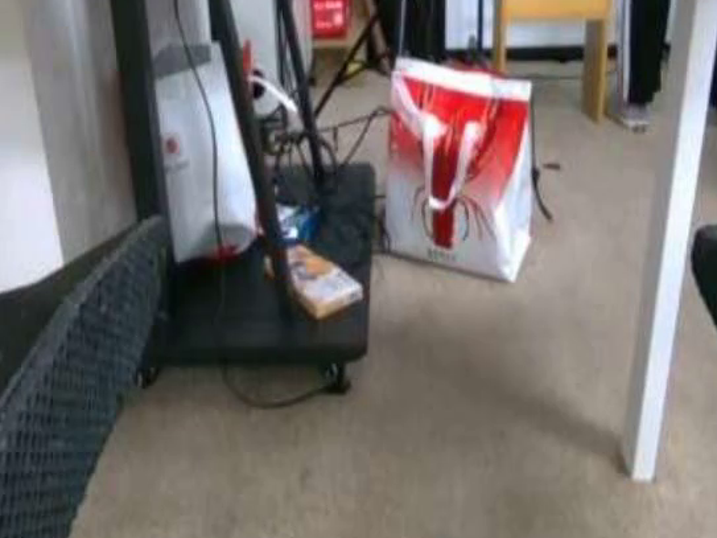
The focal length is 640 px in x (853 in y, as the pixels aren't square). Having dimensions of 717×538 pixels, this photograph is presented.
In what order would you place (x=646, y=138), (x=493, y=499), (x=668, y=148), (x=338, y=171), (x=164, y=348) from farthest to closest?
(x=646, y=138)
(x=338, y=171)
(x=164, y=348)
(x=493, y=499)
(x=668, y=148)

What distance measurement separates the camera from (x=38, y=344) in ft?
0.266

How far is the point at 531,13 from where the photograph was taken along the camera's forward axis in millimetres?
2033

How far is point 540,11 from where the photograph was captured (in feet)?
6.654

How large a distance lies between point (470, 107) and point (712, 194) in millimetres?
805

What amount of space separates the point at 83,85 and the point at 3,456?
100.9 cm

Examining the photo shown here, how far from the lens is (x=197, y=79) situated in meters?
1.082

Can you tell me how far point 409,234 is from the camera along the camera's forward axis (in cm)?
137.8

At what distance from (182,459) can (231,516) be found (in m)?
0.126

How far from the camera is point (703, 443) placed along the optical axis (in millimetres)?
941

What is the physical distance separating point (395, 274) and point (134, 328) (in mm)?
1269

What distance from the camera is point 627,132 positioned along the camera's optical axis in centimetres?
206.6

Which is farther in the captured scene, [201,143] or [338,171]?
[338,171]

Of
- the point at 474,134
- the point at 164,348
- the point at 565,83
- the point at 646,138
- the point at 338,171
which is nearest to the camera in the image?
the point at 164,348

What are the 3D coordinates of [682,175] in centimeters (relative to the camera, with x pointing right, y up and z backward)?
(37.8, 8.2, -73.7)

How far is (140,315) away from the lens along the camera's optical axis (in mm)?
107

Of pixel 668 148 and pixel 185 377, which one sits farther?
pixel 185 377

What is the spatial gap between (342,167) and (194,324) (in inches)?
23.95

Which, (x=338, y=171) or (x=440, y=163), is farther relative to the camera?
(x=338, y=171)

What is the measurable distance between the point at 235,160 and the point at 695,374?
2.717 ft

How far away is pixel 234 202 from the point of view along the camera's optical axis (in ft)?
3.758

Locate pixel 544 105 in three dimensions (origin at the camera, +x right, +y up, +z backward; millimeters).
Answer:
(688, 453, -2333)

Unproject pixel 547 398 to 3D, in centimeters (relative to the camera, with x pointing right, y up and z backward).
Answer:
(30.4, -15.5, -103.9)
